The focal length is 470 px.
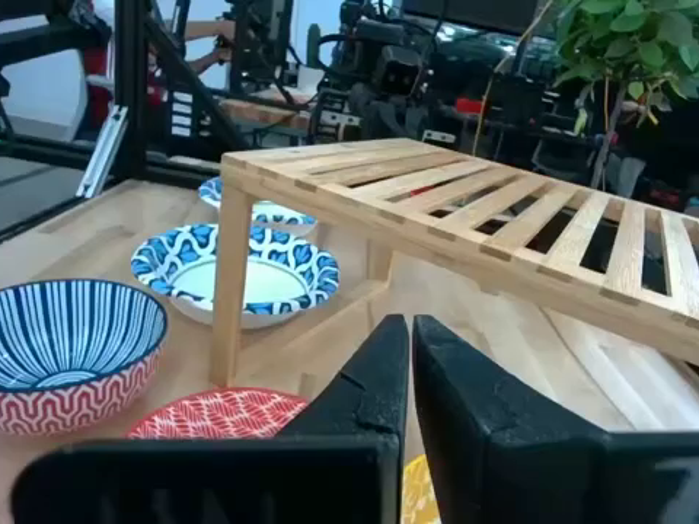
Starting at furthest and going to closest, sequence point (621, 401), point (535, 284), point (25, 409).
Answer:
point (621, 401) → point (25, 409) → point (535, 284)

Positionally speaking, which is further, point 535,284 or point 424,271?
point 424,271

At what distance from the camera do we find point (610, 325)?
18.8 centimetres

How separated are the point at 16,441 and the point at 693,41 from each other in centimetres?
71.7

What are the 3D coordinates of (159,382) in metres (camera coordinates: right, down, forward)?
(-0.134, 0.085, 0.343)

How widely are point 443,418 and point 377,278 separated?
0.459 metres

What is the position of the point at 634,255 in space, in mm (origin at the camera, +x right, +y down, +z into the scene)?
(146, -3, 237)

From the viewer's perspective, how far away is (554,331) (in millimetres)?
512

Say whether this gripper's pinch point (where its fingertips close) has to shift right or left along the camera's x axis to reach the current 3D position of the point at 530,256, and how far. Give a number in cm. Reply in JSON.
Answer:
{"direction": "right", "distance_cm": 6.3}

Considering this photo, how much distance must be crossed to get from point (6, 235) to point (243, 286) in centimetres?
35.1

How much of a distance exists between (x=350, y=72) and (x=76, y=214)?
373mm

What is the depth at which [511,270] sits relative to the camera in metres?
0.201

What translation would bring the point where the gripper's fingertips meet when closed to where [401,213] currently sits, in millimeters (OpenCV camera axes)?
(9, -41, 114)

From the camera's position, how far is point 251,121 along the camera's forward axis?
1.916 m

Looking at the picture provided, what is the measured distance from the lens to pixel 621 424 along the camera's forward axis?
14.96 inches

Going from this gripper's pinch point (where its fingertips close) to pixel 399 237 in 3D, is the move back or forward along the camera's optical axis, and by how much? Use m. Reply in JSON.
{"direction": "forward", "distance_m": 0.115}

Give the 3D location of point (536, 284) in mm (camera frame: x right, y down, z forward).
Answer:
(79, 9, 198)

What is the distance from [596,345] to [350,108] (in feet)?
1.245

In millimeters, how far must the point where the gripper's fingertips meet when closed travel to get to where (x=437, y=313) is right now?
403

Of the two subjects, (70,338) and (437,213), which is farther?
(70,338)

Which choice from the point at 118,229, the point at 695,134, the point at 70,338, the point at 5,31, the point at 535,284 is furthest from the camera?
the point at 695,134

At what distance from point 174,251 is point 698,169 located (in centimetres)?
469.8

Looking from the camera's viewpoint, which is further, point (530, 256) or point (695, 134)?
point (695, 134)

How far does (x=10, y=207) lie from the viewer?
57.4 cm

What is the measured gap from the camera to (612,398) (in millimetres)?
415

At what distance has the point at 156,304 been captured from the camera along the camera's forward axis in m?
0.320

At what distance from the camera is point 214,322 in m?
0.324
